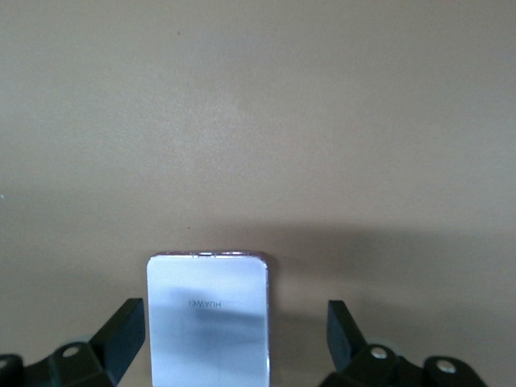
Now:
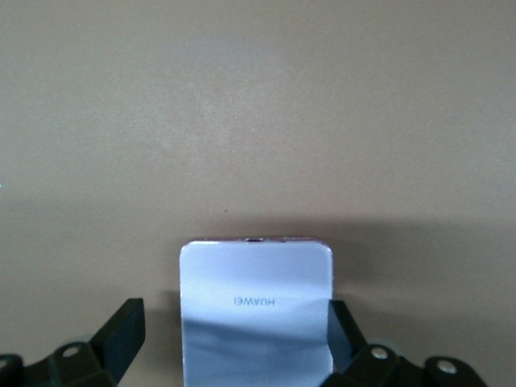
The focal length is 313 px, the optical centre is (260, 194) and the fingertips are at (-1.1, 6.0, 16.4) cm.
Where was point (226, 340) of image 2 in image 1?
[183, 334]
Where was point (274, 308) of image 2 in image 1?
[220, 309]
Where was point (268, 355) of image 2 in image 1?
[216, 347]
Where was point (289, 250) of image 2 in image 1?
[232, 263]
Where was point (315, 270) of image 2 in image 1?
[252, 280]
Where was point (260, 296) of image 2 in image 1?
[209, 300]
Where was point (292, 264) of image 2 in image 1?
[234, 274]
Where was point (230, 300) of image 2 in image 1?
[186, 302]
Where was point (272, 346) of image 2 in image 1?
[219, 340]
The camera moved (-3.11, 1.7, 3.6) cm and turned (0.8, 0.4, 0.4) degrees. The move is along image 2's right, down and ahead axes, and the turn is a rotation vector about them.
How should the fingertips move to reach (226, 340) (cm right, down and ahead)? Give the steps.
Match in image 1: (183, 334)
Lens distortion: small
Corrected for the turn = (183, 334) rotated by (-0.8, -0.4, -0.4) degrees = (181, 340)
Shift in x = 181 - 226 = -45 px
Pixels from centre = 181 - 260 = -79 px
Depth = (focal length · move right - pixels from centre · move ahead) / shift = (313 · (-3.11) - (-79) · 3.6) / (-45) = (-973.43 - (-284.4)) / (-45) = -689.03 / (-45) = 15.3 cm
Right of the camera = (x - centre x) · depth / focal length = (226 - 260) · 15.3 / 313 = -1.7 cm
Down from the camera = (y - centre y) · depth / focal length = (340 - 194) · 15.3 / 313 = 7.1 cm
Offset = (right, down, depth) - fingertips = (-1.7, 7.1, 15.3) - (-1.1, 6.0, 16.4) = (-0.6, 1.1, -1.1) cm
Between the fingers? maybe
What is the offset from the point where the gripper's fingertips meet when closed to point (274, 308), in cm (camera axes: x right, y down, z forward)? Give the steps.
Match in image 1: (220, 309)
Lens distortion: small
Corrected for the turn = (220, 309) rotated by (-0.8, -0.4, -0.4) degrees = (218, 314)
Shift in x = 218 - 274 = -56 px
Pixels from centre = 218 - 260 = -42 px
Depth = (focal length · move right - pixels from centre · move ahead) / shift = (313 · (-3.11) - (-42) · 3.6) / (-56) = (-973.43 - (-151.2)) / (-56) = -822.23 / (-56) = 14.7 cm
Right of the camera = (x - centre x) · depth / focal length = (274 - 260) · 14.7 / 313 = 0.7 cm
Down from the camera = (y - centre y) · depth / focal length = (308 - 194) · 14.7 / 313 = 5.4 cm
Offset = (right, down, depth) - fingertips = (0.7, 5.4, 14.7) - (-1.1, 6.0, 16.4) = (1.8, -0.6, -1.7) cm
Between the fingers? yes
